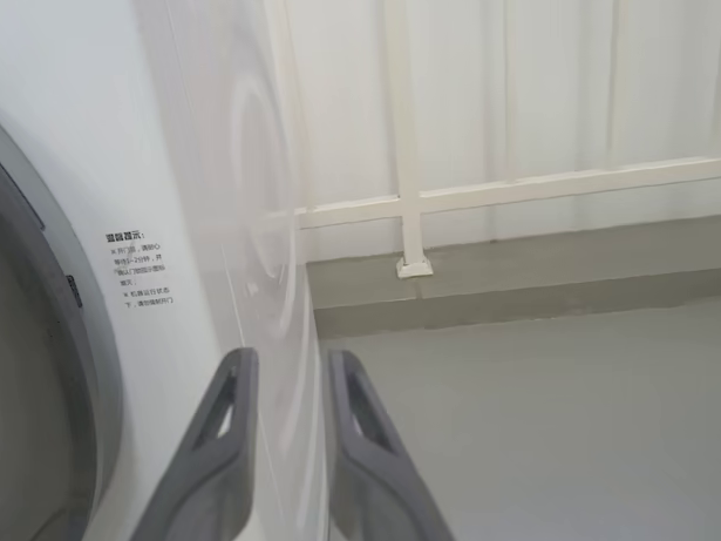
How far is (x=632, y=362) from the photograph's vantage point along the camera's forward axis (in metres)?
1.026

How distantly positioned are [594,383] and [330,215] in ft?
2.016

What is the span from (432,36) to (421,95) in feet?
0.364

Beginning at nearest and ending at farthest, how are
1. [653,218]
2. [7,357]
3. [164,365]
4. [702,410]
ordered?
1. [7,357]
2. [164,365]
3. [702,410]
4. [653,218]

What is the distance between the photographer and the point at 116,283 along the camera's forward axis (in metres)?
0.313

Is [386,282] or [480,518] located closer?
[480,518]

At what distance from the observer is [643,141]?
125.8cm

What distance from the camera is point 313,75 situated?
4.010ft

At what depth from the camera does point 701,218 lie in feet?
4.615

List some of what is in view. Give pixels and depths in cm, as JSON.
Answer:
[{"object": "white railing", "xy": [578, 177], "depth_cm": 125.1}]

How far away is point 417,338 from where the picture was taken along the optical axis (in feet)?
3.884

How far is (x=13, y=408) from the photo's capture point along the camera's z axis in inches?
12.11

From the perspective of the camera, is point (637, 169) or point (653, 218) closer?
point (637, 169)

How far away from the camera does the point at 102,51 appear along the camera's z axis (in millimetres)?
269

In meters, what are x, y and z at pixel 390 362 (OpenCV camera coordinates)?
(0.054, 0.174, 1.104)

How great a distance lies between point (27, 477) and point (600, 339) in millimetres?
1003

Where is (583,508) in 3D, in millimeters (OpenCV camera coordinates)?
(274, 297, 738)

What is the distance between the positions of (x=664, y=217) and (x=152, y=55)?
1379 millimetres
